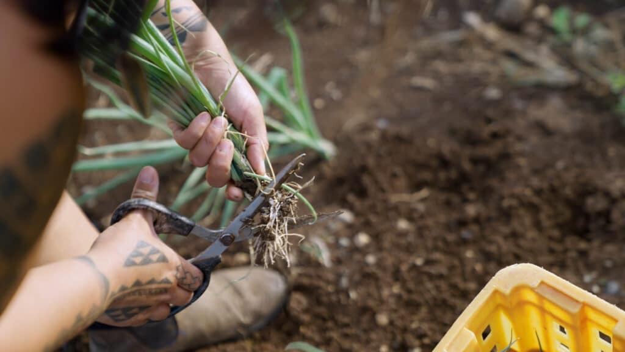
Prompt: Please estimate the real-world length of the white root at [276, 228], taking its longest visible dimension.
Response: Roughly 76 millimeters

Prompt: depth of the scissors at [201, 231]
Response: Roughly 794 millimeters

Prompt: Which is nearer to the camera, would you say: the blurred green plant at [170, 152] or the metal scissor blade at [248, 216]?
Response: The metal scissor blade

